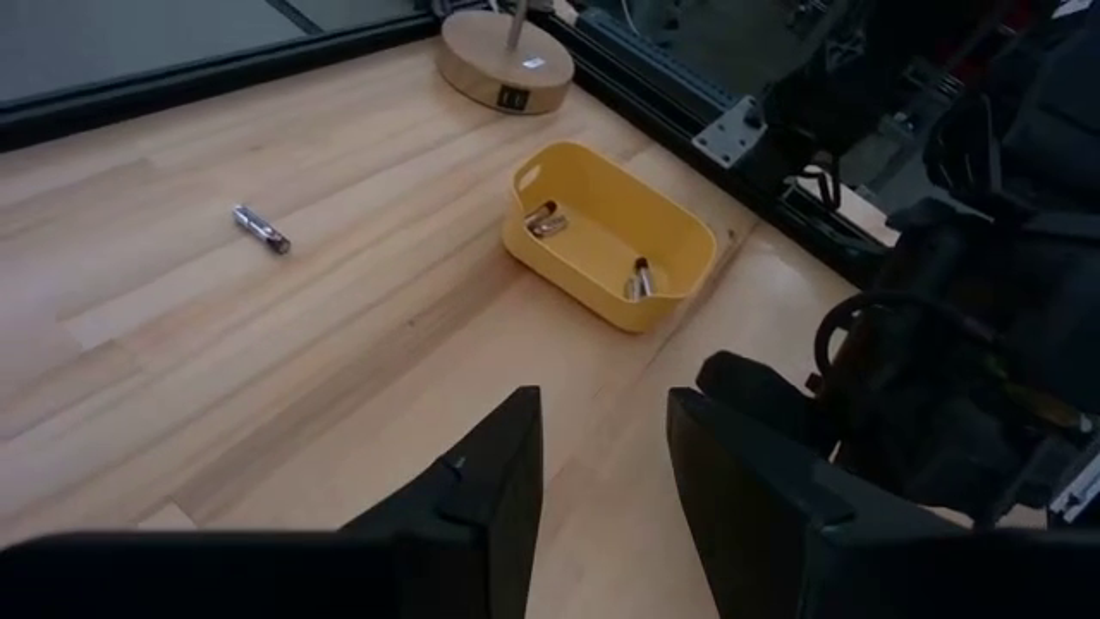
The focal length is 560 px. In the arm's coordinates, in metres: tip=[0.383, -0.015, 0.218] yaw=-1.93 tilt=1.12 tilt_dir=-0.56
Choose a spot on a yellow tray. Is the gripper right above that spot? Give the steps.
Yellow tray: at (628, 224)
Where the gripper would land: below the image
Offset right in the image ≈ 0.125 m
Offset up in the image ≈ 0.310 m
Image right, in the arm's axes = (cos(yaw), sin(yaw)) = (cos(-1.93), sin(-1.93)) = (-0.352, -0.936)
Image up, in the arm's axes = (-sin(yaw), cos(yaw)) = (0.936, -0.352)
Move = offset right × image right + offset up × image up = 0.125 × (-0.352, -0.936) + 0.310 × (0.936, -0.352) = (0.246, -0.226) m
Target = tip + move = (0.383, -0.015) + (0.246, -0.226) = (0.629, -0.241) m
Length of the move = √(0.246² + (-0.226)²) = 0.334 m
Lined up (within 0.02 m)? 0.334 ≥ 0.02, so no
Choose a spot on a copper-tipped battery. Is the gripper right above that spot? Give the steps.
Copper-tipped battery: at (246, 217)
Where the gripper would land: below the image
Offset right in the image ≈ -0.145 m
Offset up in the image ≈ 0.231 m
Image right, in the arm's axes = (cos(yaw), sin(yaw)) = (cos(-1.93), sin(-1.93)) = (-0.352, -0.936)
Image up, in the arm's axes = (-sin(yaw), cos(yaw)) = (0.936, -0.352)
Move = offset right × image right + offset up × image up = -0.145 × (-0.352, -0.936) + 0.231 × (0.936, -0.352) = (0.267, 0.054) m
Target = tip + move = (0.383, -0.015) + (0.267, 0.054) = (0.650, 0.039) m
Length of the move = √(0.267² + 0.054²) = 0.272 m
Lined up (within 0.02 m)? 0.272 ≥ 0.02, so no
